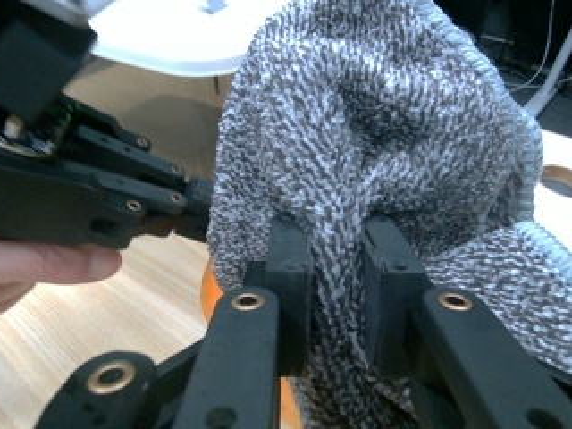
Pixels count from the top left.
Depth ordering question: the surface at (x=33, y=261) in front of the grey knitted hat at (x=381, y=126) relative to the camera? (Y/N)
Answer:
N
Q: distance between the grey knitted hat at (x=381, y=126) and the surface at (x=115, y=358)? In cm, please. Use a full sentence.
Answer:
Measured in 3D, the distance from the grey knitted hat at (x=381, y=126) to the surface at (x=115, y=358) is 7.5 centimeters.
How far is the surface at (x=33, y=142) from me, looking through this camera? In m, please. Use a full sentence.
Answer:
In camera coordinates, the surface at (x=33, y=142) has a depth of 0.136 meters.
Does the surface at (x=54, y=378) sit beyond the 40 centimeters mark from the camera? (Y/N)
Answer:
N
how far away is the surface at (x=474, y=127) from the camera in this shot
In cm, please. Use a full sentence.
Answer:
The surface at (x=474, y=127) sits 9.4 centimeters from the camera.
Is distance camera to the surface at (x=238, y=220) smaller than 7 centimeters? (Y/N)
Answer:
N
